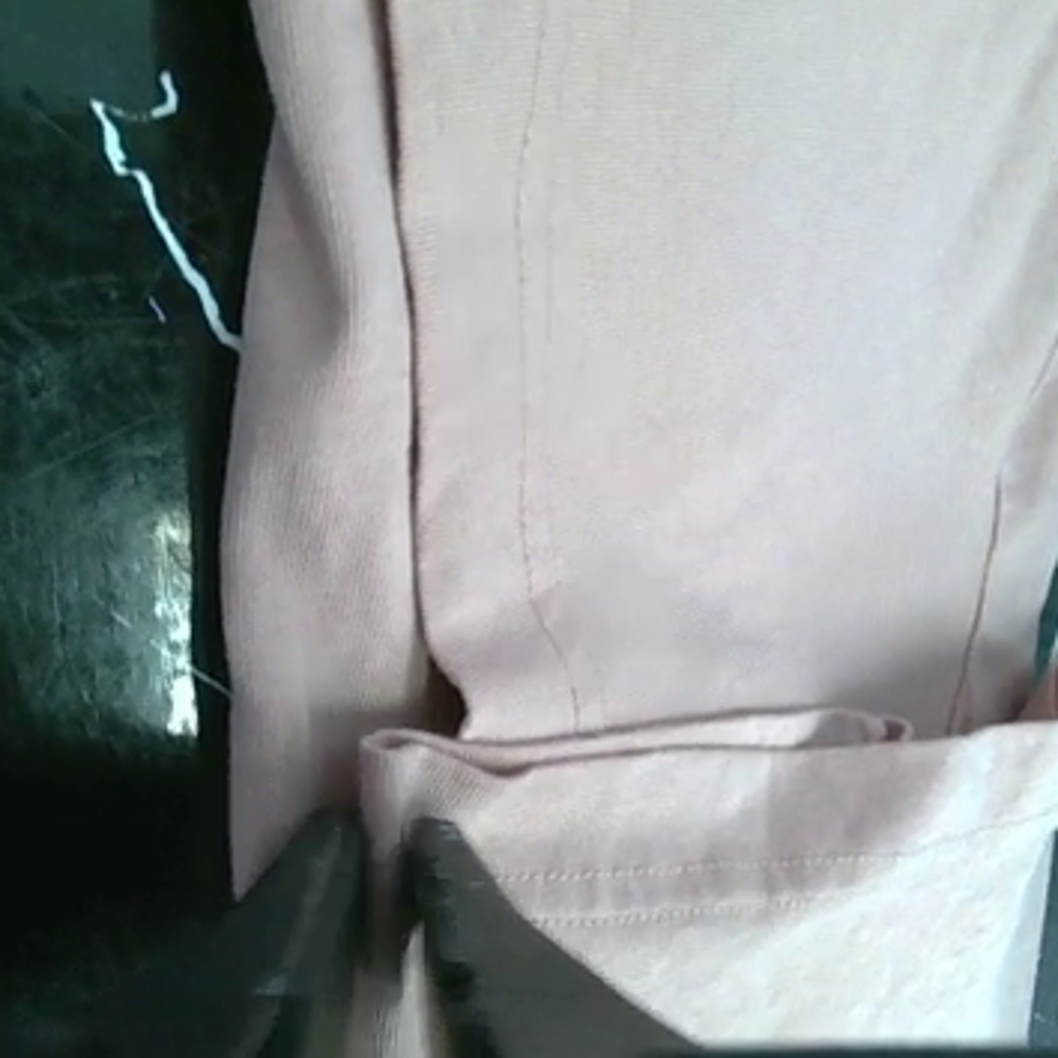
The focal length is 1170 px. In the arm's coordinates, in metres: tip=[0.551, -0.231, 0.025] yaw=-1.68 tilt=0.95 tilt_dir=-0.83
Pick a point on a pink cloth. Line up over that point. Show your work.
Pink cloth: pixel (676, 327)
Going straight down, the gripper lands at: (378, 849)
Offset right in the picture ≈ 0.059 m
Offset up in the picture ≈ 0.069 m
Picture right, in the arm's axes = (cos(yaw), sin(yaw)) = (cos(-1.68), sin(-1.68)) = (-0.109, -0.994)
Picture up, in the arm's axes = (-sin(yaw), cos(yaw)) = (0.994, -0.109)
Move = offset right × picture right + offset up × picture up = 0.059 × (-0.109, -0.994) + 0.069 × (0.994, -0.109) = (0.062, -0.066) m
New position = tip + move = (0.551, -0.231) + (0.062, -0.066) = (0.613, -0.297) m
Distance to move = √(0.062² + (-0.066)²) = 0.091 m
Lined up before moving (within 0.02 m)? 0.091 ≥ 0.02, so no
